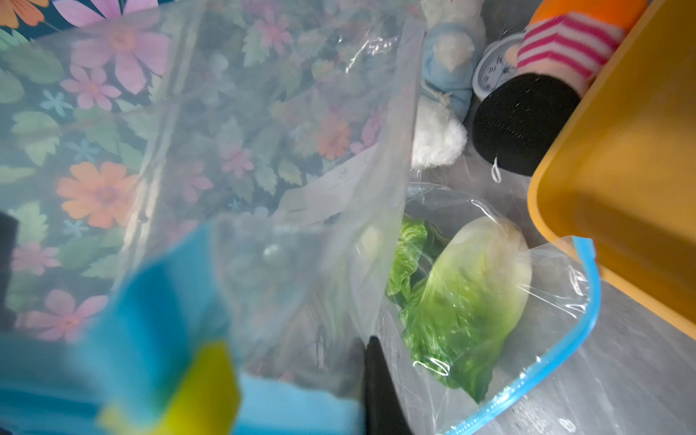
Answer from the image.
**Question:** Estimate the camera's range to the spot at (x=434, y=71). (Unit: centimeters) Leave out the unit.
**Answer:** 32.0

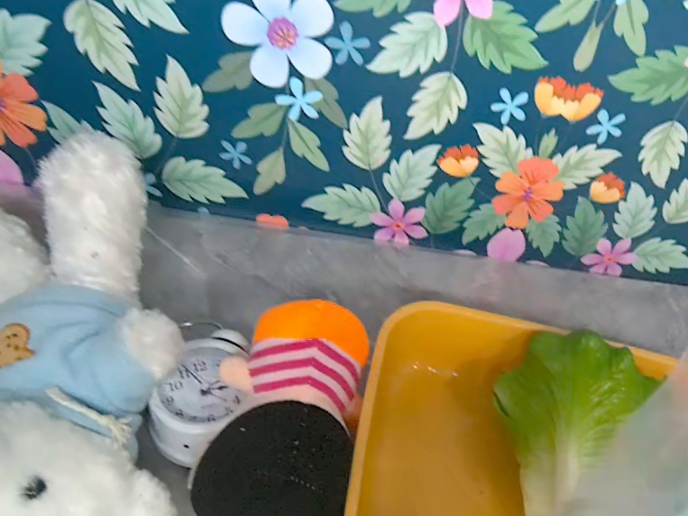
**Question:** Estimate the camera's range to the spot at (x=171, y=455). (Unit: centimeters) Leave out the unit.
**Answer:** 45.2

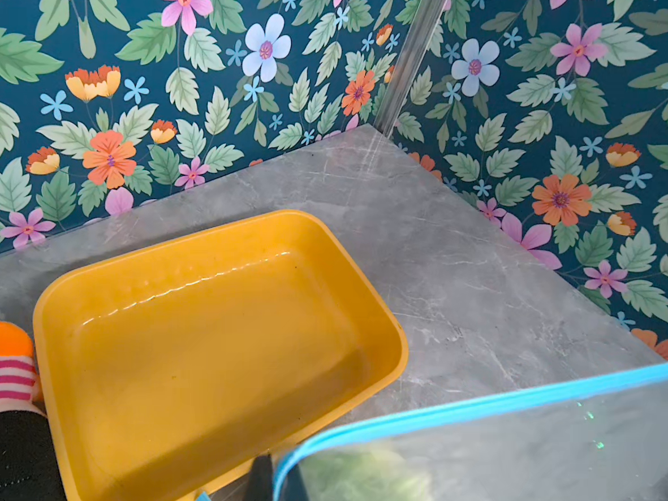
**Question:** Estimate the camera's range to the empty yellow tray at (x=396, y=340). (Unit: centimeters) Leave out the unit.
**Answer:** 44.1

